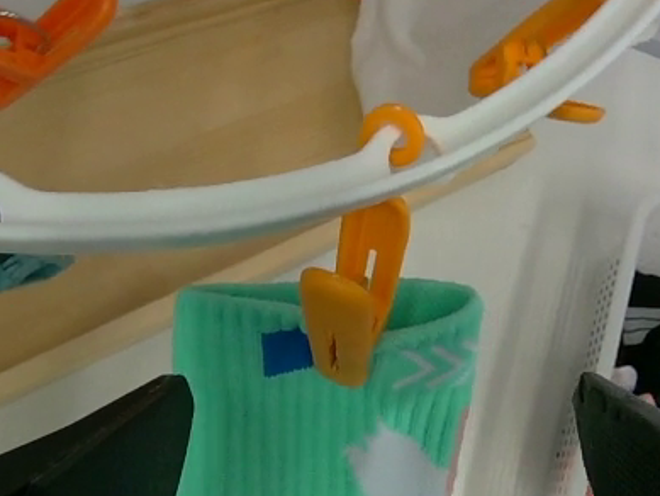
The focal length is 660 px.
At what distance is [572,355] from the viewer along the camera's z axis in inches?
24.42

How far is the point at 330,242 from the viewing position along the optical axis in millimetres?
542

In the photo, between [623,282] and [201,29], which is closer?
[623,282]

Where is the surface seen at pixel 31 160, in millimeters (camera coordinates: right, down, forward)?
(-235, -68, 544)

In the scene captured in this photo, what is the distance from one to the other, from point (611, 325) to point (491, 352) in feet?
0.39

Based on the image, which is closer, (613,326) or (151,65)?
(613,326)

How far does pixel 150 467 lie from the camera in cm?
12.3

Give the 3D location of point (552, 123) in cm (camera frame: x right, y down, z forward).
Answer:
(23.0, -12.8, 68.3)

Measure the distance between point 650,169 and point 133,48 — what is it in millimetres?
530

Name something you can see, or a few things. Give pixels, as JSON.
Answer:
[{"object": "white hanger", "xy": [160, 211]}, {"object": "orange clip", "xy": [350, 296]}]

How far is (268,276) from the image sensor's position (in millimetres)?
538

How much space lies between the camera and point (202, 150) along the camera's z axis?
580 millimetres

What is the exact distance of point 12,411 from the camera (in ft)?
1.63

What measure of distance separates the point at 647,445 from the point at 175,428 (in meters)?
0.09

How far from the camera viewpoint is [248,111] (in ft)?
1.97

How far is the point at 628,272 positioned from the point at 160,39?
0.44 m

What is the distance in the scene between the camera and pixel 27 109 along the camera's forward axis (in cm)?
55.3
